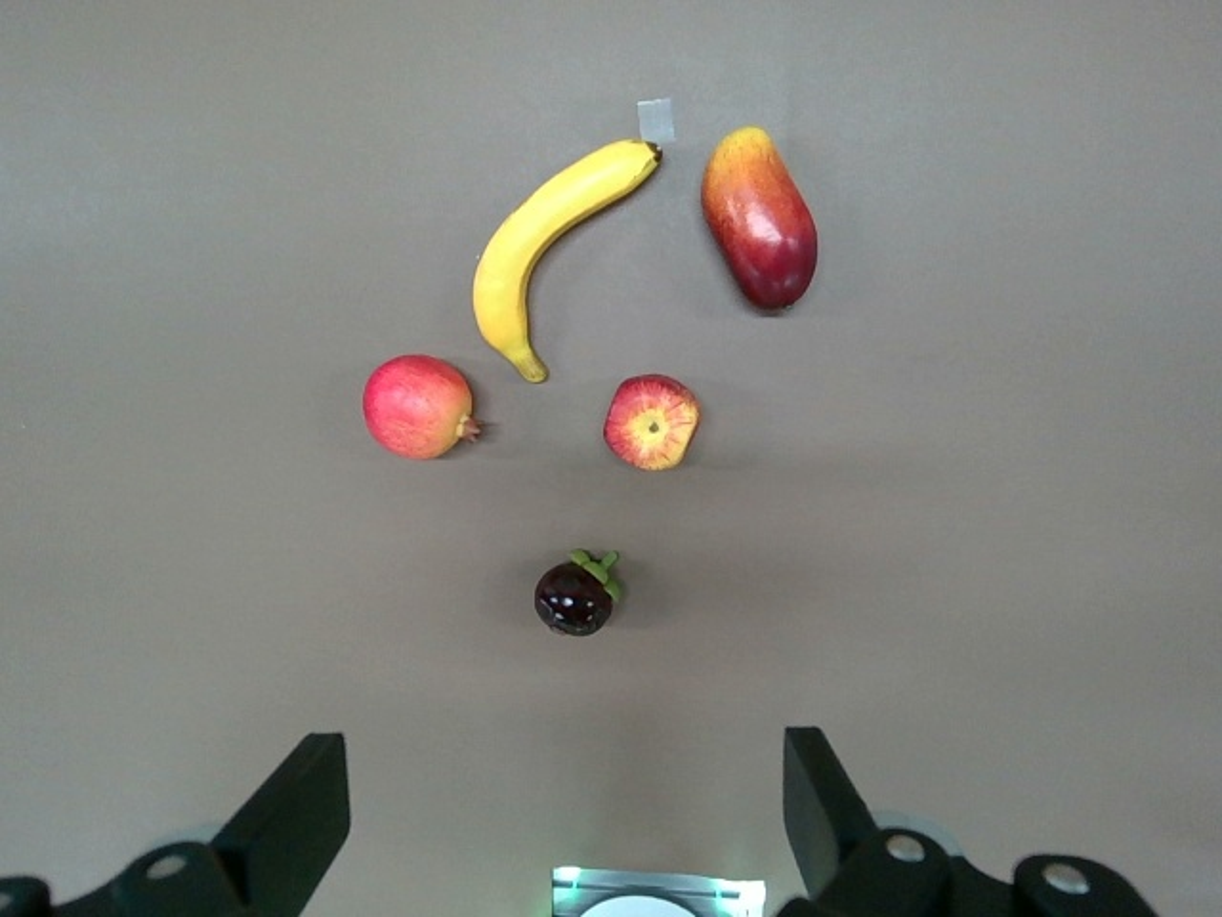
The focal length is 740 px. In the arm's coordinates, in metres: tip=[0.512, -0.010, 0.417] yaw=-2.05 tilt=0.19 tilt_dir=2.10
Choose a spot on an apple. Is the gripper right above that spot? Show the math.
Apple: at (652, 421)
Spot straight below the gripper: (655, 427)
Gap right in the picture ≈ -0.002 m
Gap up in the picture ≈ 0.004 m
Picture right, in the arm's axes = (cos(yaw), sin(yaw)) = (cos(-2.05), sin(-2.05)) = (-0.461, -0.887)
Picture up, in the arm's axes = (-sin(yaw), cos(yaw)) = (0.887, -0.461)
Move = gap right × picture right + gap up × picture up = -0.002 × (-0.461, -0.887) + 0.004 × (0.887, -0.461) = (0.004, 0.000) m
New position = tip + move = (0.512, -0.010) + (0.004, 0.000) = (0.516, -0.010) m
Distance to move = √(0.004² + 0.000²) = 0.004 m
Lined up (within 0.02 m)? 0.004 < 0.02, so yes
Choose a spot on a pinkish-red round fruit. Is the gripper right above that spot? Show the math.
Pinkish-red round fruit: at (417, 400)
Spot straight below the gripper: (655, 427)
Gap right in the picture ≈ -0.167 m
Gap up in the picture ≈ 0.019 m
Picture right, in the arm's axes = (cos(yaw), sin(yaw)) = (cos(-2.05), sin(-2.05)) = (-0.461, -0.887)
Picture up, in the arm's axes = (-sin(yaw), cos(yaw)) = (0.887, -0.461)
Move = gap right × picture right + gap up × picture up = -0.167 × (-0.461, -0.887) + 0.019 × (0.887, -0.461) = (0.094, 0.139) m
New position = tip + move = (0.512, -0.010) + (0.094, 0.139) = (0.606, 0.129) m
Distance to move = √(0.094² + 0.139²) = 0.168 m
Lined up (within 0.02 m)? 0.168 ≥ 0.02, so no
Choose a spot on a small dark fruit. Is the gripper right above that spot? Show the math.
Small dark fruit: at (579, 591)
Spot straight below the gripper: (655, 427)
Gap right in the picture ≈ -0.059 m
Gap up in the picture ≈ -0.130 m
Picture right, in the arm's axes = (cos(yaw), sin(yaw)) = (cos(-2.05), sin(-2.05)) = (-0.461, -0.887)
Picture up, in the arm's axes = (-sin(yaw), cos(yaw)) = (0.887, -0.461)
Move = gap right × picture right + gap up × picture up = -0.059 × (-0.461, -0.887) + (-0.130) × (0.887, -0.461) = (-0.088, 0.112) m
New position = tip + move = (0.512, -0.010) + (-0.088, 0.112) = (0.424, 0.102) m
Distance to move = √((-0.088)² + 0.112²) = 0.142 m
Lined up (within 0.02 m)? 0.142 ≥ 0.02, so no
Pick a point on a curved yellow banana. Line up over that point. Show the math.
Curved yellow banana: at (604, 176)
Spot straight below the gripper: (655, 427)
Gap right in the picture ≈ -0.035 m
Gap up in the picture ≈ 0.168 m
Picture right, in the arm's axes = (cos(yaw), sin(yaw)) = (cos(-2.05), sin(-2.05)) = (-0.461, -0.887)
Picture up, in the arm's axes = (-sin(yaw), cos(yaw)) = (0.887, -0.461)
Move = gap right × picture right + gap up × picture up = -0.035 × (-0.461, -0.887) + 0.168 × (0.887, -0.461) = (0.165, -0.046) m
New position = tip + move = (0.512, -0.010) + (0.165, -0.046) = (0.677, -0.056) m
Distance to move = √(0.165² + (-0.046)²) = 0.171 m
Lined up already (within 0.02 m)? 0.171 ≥ 0.02, so no
